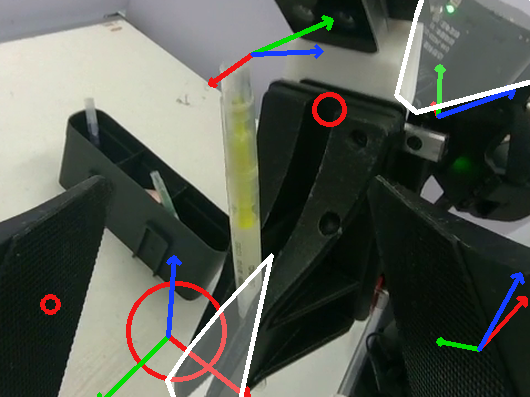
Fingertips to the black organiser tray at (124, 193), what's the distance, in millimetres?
355 mm.
